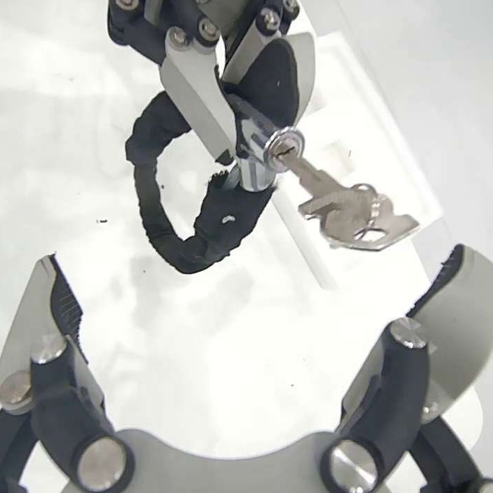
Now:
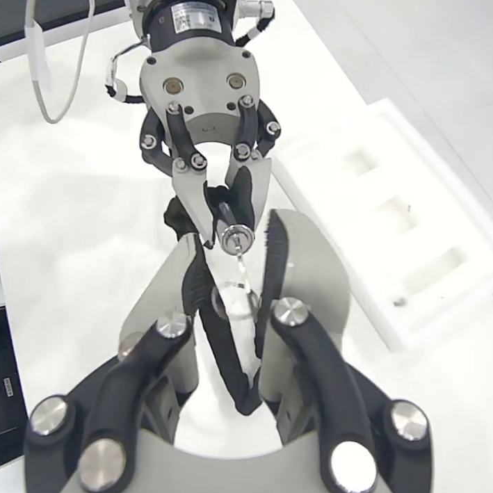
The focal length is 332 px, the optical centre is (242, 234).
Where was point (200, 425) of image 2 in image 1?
[146, 365]
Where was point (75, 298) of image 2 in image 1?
out of view
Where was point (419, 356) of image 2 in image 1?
[347, 290]
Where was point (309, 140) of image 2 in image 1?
hidden
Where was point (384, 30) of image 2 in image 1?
out of view
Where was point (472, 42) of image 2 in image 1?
out of view
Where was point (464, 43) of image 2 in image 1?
out of view
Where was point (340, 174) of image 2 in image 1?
hidden
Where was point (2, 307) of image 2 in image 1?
out of view
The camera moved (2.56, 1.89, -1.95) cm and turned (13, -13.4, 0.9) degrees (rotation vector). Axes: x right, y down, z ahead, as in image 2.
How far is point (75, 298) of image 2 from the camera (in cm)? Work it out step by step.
Same point in image 1: out of view, so can't triangulate
Depth by eye ~ 42.8 cm
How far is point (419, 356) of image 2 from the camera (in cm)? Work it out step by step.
Same point in image 1: (347, 290)
Lens distortion: too large to triangulate
Depth by eye ~ 40.9 cm
